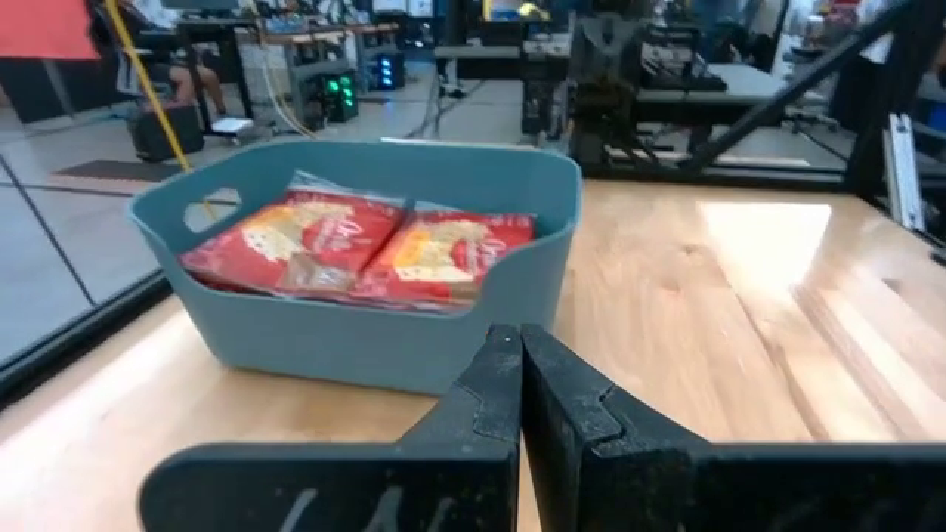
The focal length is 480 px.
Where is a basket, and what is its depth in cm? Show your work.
Pixel: (379, 348)
Endpoints: (154, 254), (562, 275)
Size in pixels = sqrt((562 - 154)^2 + (275 - 254)^2) = 409 px
Physical size ≈ 23.0 cm
Depth = focal length * physical size / size in pixels = 480 * 23.0 / 409 = 27.0 cm
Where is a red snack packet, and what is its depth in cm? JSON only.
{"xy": [432, 265], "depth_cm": 30.0}
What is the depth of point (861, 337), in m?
0.360
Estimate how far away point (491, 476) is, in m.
0.035
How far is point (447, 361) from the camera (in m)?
0.272
